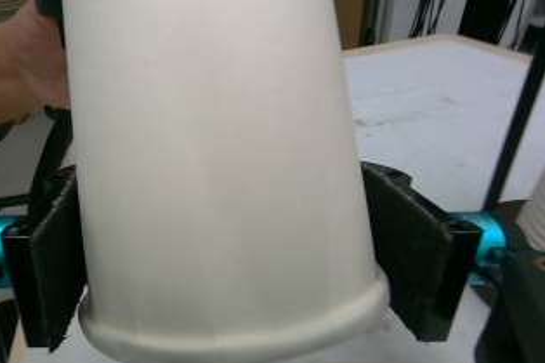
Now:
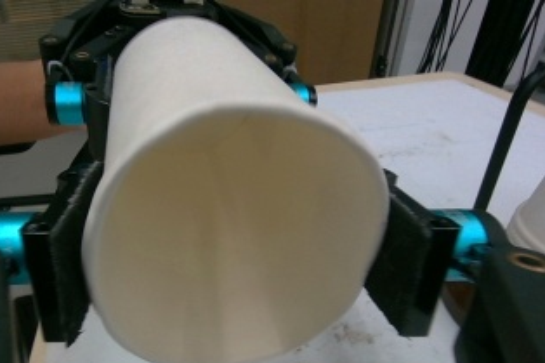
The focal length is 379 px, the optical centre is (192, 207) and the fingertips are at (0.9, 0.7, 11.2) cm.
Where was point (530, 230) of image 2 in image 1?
out of view
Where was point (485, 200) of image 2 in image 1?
[505, 166]
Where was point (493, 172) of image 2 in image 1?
[514, 137]
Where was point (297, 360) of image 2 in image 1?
[306, 355]
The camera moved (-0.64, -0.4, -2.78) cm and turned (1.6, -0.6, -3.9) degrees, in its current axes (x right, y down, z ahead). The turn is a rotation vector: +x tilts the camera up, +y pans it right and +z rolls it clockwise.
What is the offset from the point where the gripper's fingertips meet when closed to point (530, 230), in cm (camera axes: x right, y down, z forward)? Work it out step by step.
Same point in image 1: out of view, so can't triangulate
Estimated depth ≈ 18.8 cm
Right of the camera ≈ 17.0 cm
Down from the camera ≈ 1.1 cm
From the fingertips = (right, down, depth) − fingertips = (17.0, 1.1, 18.8) − (0.9, 0.7, 11.2) = (16.1, 0.4, 7.6) cm
Between the fingers? no
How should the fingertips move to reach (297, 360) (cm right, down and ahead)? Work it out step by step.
Same point in image 1: (306, 355)
Lens distortion: small
Corrected for the turn = (306, 355) rotated by (-1.6, 0.6, 3.9) degrees = (301, 376)
Disparity in y = 376 − 360 = 16 px
Pixels from centre = 376 − 207 = 169 px
Depth = (focal length × move down − pixels from centre × move ahead) / disparity = (379 × (-0.4) − 169 × (-2.78)) / 16 = (-151.6 − (-469.82)) / 16 = 318.22 / 16 = 19.9 cm
Right of the camera = (x − centre x) × depth / focal length = (297 − 192) × 19.9 / 379 = 5.5 cm
Down from the camera = (y − centre y) × depth / focal length = (360 − 207) × 19.9 / 379 = 8.0 cm
From the fingertips = (right, down, depth) − fingertips = (5.5, 8.0, 19.9) − (0.9, 0.7, 11.2) = (4.6, 7.3, 8.7) cm
Between the fingers? no
